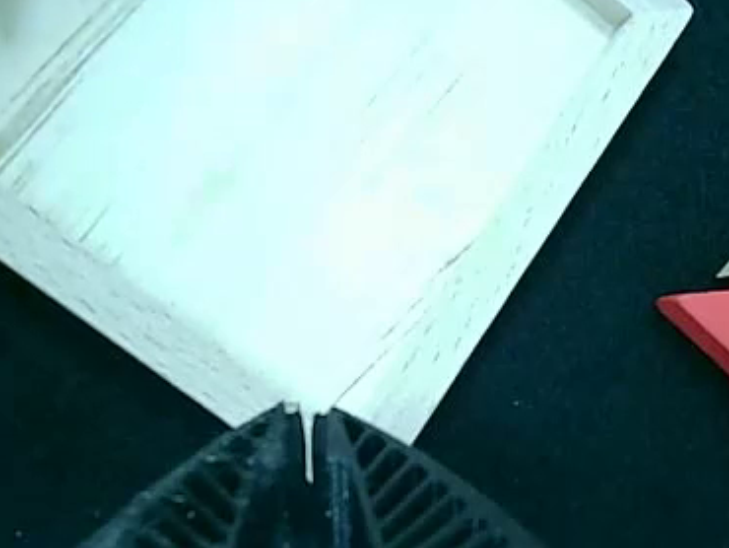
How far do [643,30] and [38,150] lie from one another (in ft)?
0.399

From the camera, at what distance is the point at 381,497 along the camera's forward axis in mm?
113

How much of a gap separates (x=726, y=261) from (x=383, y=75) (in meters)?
0.081

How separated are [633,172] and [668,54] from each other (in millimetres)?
27

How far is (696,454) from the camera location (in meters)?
0.180

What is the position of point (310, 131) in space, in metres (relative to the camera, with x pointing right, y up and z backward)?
(-0.010, 0.027, -0.172)

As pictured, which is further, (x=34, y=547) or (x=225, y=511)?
(x=34, y=547)

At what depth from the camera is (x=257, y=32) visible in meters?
0.173

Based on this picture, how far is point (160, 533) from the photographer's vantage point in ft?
0.342

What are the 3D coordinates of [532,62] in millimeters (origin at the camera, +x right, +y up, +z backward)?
(34, 43, -183)

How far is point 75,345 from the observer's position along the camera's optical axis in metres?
0.159

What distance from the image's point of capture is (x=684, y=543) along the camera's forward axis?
17.7cm

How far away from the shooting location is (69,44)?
0.165 meters

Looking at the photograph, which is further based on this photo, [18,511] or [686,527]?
[686,527]

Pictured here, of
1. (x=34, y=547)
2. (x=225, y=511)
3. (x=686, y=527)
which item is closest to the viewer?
(x=225, y=511)

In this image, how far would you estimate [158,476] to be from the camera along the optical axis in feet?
0.521

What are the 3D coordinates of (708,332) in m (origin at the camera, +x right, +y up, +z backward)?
(0.069, -0.012, -0.177)

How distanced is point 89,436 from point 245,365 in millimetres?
30

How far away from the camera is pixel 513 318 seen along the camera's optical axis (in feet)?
0.579

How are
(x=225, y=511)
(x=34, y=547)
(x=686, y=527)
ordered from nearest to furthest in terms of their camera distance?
(x=225, y=511) < (x=34, y=547) < (x=686, y=527)

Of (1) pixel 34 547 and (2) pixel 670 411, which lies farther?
(2) pixel 670 411

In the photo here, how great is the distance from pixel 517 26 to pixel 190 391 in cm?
9.7

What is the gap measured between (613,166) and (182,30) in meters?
0.090
